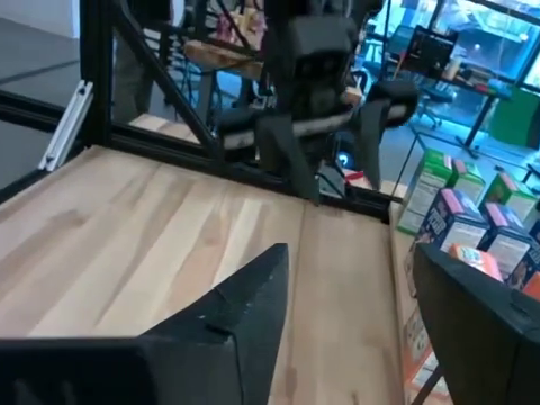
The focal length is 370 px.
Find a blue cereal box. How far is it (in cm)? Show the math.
Location: (505, 242)
Edge pixels: (484, 213), (520, 260)
Apparent size = sqrt((520 - 484)^2 + (260 - 213)^2) = 59 px
True size: about 6.6 cm
Distance = focal length * true size / apparent size = 370 * 6.6 / 59 = 41.4 cm
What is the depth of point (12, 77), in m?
2.424
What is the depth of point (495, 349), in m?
0.066
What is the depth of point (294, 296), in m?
0.457
